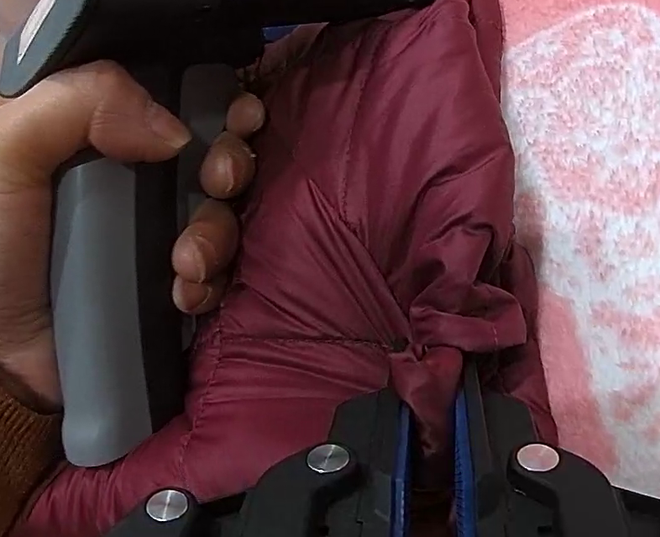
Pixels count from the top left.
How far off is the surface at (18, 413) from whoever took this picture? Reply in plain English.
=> The distance between the lens and the surface at (18, 413) is 12.5 cm.
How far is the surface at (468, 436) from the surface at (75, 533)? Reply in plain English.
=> In the real scene, the surface at (468, 436) and the surface at (75, 533) are separated by 12.3 cm, point to point.
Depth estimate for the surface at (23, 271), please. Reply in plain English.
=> The surface at (23, 271) sits 12.4 cm from the camera.
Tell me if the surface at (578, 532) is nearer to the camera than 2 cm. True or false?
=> false
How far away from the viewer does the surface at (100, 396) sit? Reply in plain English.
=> The surface at (100, 396) is at a depth of 12.8 cm.
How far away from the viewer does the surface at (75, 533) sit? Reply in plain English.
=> From the viewpoint of this photo, the surface at (75, 533) is 12.9 cm away.
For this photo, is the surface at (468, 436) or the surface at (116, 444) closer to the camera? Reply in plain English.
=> The nearer to the camera, of the surface at (468, 436) and the surface at (116, 444), is the surface at (468, 436).
